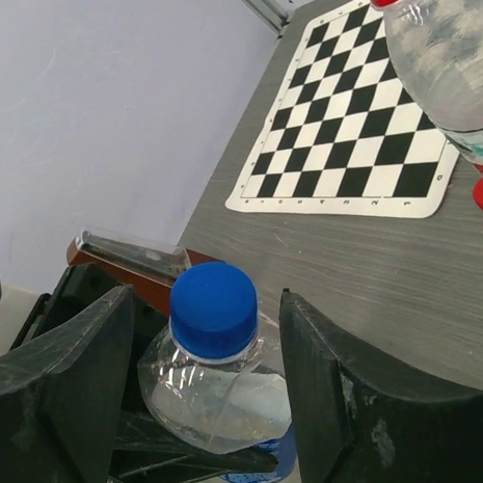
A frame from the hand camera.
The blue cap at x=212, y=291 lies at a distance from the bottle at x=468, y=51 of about 17.3 centimeters.
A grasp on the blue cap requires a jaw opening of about 2.8 centimeters.
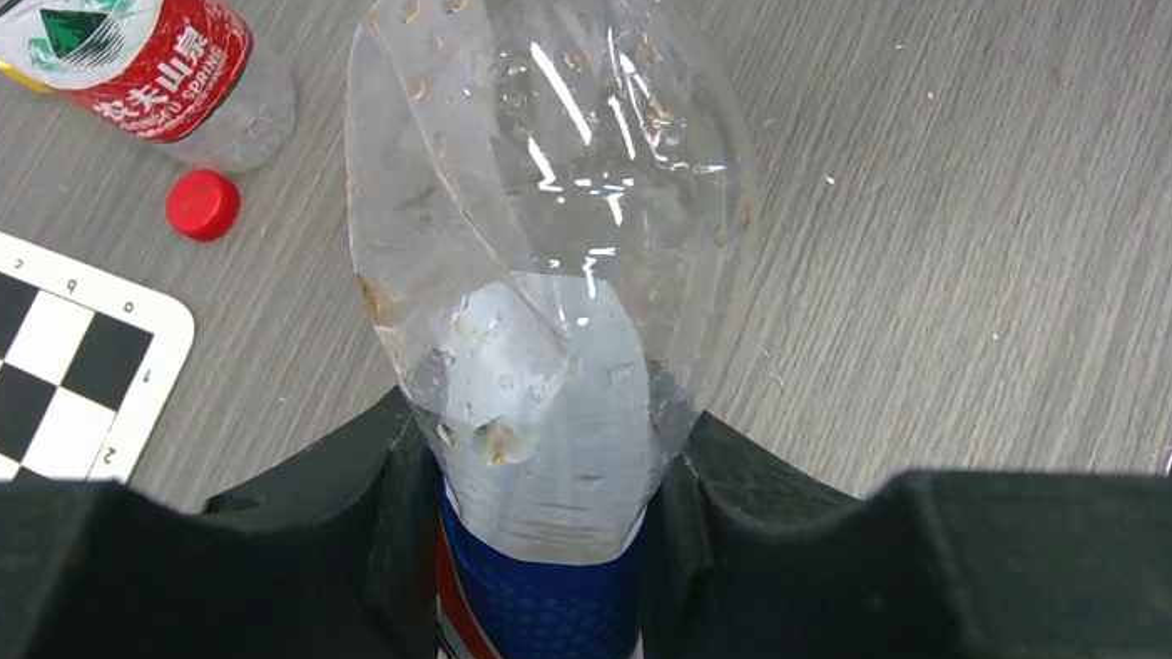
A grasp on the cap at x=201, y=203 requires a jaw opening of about 3.3 centimeters.
